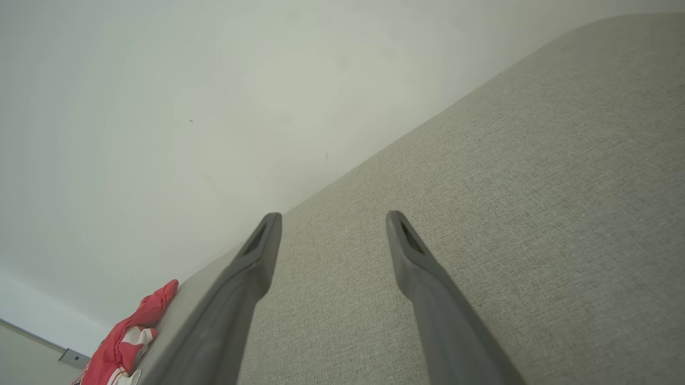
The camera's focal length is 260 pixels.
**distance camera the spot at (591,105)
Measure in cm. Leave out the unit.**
22.5

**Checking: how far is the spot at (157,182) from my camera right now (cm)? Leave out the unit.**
65.4

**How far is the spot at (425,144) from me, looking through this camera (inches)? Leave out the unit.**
13.9

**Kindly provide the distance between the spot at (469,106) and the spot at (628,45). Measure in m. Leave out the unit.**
0.167

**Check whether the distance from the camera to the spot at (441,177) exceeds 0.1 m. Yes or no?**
Yes

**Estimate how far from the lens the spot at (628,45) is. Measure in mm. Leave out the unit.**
252

